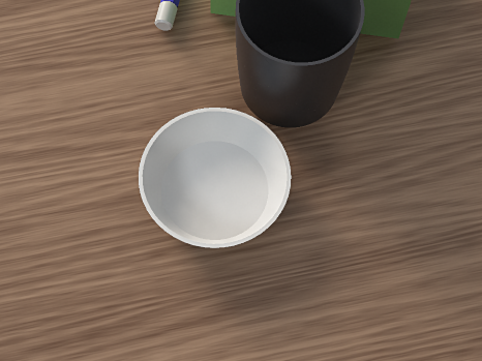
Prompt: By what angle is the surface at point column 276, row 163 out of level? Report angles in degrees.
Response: 65

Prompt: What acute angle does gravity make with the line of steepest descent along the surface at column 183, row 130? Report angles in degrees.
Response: 26

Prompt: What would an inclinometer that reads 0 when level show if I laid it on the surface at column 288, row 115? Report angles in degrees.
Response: 85

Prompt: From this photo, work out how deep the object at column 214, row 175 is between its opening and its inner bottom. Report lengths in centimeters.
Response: 1.7

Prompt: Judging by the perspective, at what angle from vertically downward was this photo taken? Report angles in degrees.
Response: 24

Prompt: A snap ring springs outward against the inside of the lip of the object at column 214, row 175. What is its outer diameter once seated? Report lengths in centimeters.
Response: 7.0

